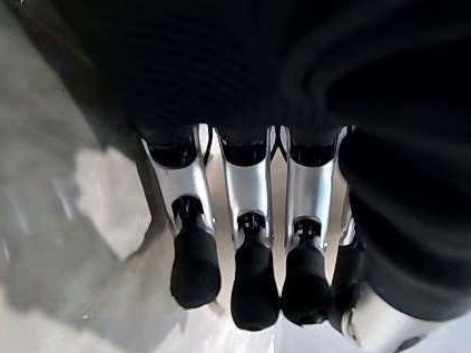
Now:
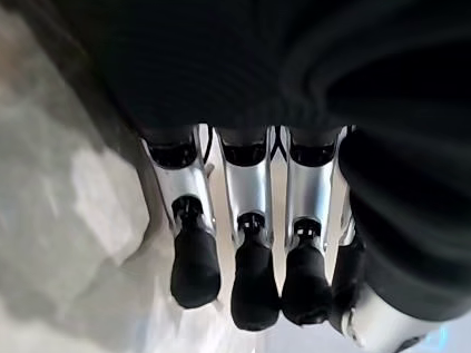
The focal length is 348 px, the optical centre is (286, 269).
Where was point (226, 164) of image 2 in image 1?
on the gripper
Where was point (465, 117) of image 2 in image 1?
on the gripper
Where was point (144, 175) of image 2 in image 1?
on the gripper
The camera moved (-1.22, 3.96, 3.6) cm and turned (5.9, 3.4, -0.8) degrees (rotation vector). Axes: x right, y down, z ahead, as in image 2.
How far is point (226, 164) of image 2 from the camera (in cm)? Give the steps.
Same point in image 1: it moves with the camera, so can't triangulate
Depth by eye ~ 12.6 cm
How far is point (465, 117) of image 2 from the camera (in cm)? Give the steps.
Same point in image 1: it moves with the camera, so can't triangulate
Depth by eye ~ 4.6 cm
